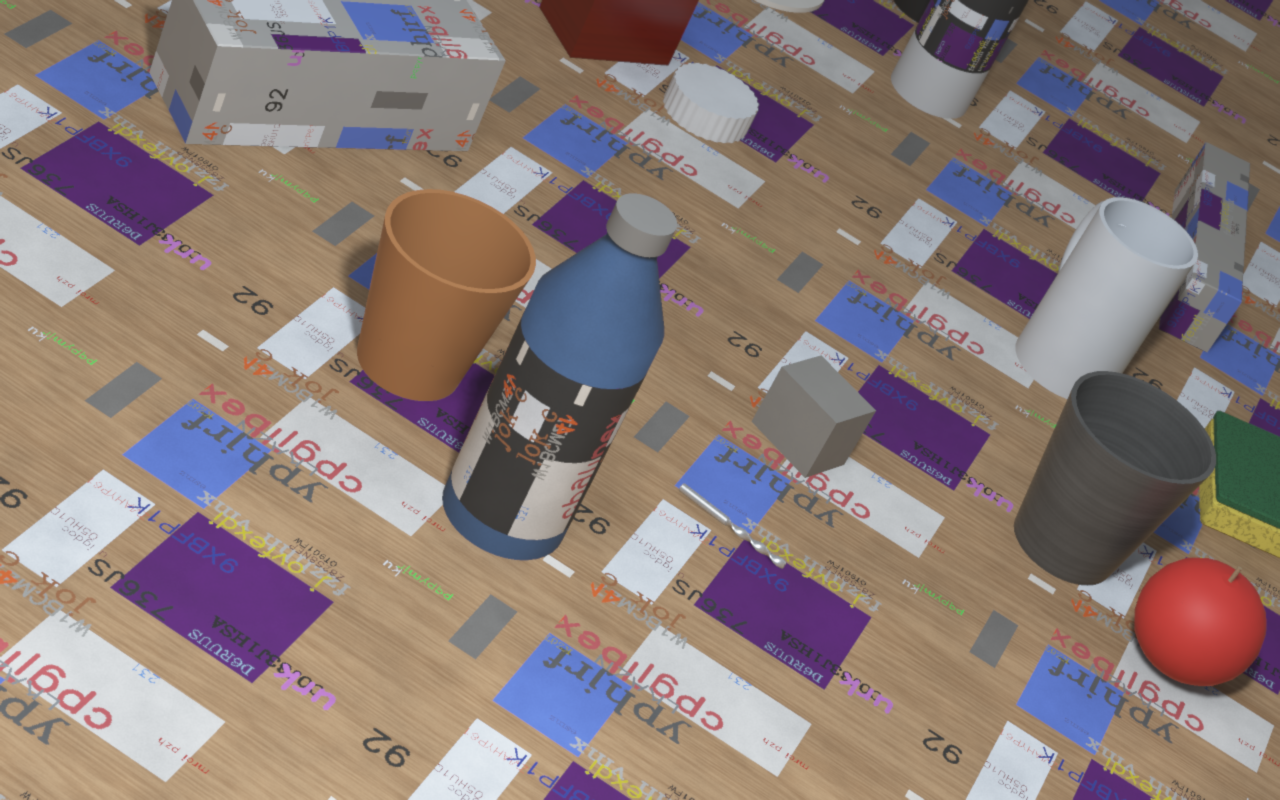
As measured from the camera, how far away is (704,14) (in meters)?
1.710

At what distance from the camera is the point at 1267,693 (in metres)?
1.365

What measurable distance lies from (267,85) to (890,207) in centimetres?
45.0

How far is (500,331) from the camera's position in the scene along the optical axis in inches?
52.99

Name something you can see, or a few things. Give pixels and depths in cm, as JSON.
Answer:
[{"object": "mug", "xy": [1105, 293], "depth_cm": 146.9}]

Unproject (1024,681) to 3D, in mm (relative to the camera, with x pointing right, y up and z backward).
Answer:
(204, -149, -1291)

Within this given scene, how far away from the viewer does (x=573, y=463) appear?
1.173 m

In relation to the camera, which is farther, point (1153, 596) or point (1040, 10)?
point (1040, 10)

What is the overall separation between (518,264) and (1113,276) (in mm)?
398

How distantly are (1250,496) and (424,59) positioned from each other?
21.83 inches

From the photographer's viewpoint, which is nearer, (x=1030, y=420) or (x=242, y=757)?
(x=242, y=757)

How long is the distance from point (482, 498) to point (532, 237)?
27.4 centimetres

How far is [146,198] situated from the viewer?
1.315m

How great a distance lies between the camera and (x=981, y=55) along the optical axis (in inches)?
66.85

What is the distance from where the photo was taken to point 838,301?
1.499 m

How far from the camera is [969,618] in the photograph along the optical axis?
1.313 m

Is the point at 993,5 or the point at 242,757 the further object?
the point at 993,5

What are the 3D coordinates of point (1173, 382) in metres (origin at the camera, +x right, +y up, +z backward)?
(0.345, 0.011, -1.578)
